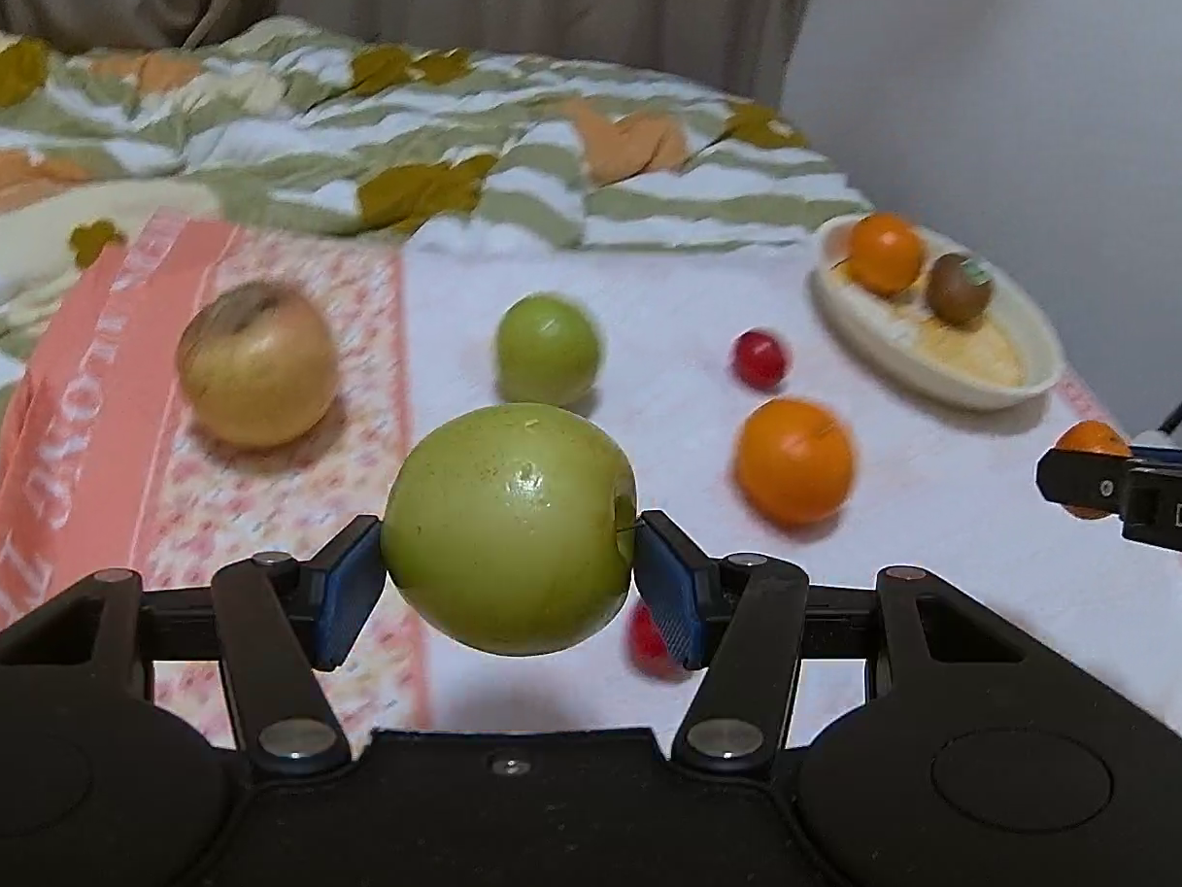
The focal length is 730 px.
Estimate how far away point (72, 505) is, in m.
0.266
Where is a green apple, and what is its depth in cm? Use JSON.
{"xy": [510, 529], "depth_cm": 12.6}
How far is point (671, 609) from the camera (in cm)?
11.6
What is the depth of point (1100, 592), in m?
0.288
